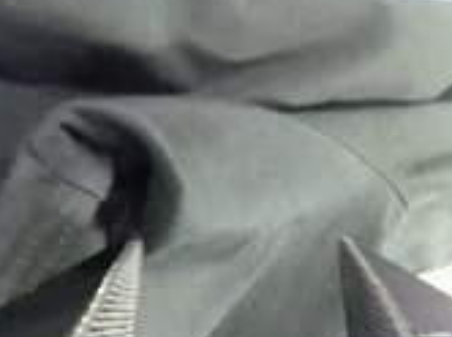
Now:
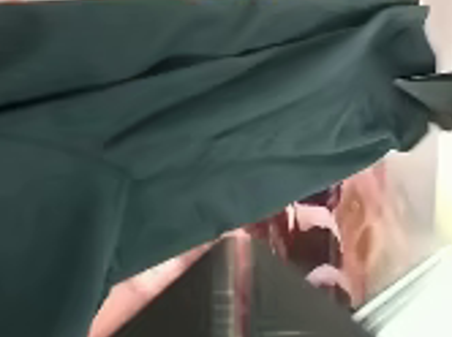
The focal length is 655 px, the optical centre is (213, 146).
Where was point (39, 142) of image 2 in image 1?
[346, 137]
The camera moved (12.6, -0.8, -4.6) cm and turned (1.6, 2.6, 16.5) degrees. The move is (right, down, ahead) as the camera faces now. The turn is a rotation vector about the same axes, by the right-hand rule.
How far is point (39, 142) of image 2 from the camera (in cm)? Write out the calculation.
In image 1: (346, 137)
Lens distortion: small
Corrected for the turn = (346, 137) rotated by (-1.6, -2.6, -16.5) degrees = (310, 122)
Disparity in x = 310 - 39 = 271 px
Pixels from centre = 310 - 213 = 97 px
Depth = (focal length * move right - pixels from centre * move ahead) / disparity = (655 * 12.6 - 97 * (-4.6)) / 271 = (8253 - (-446.2)) / 271 = 8699.2 / 271 = 32.1 cm
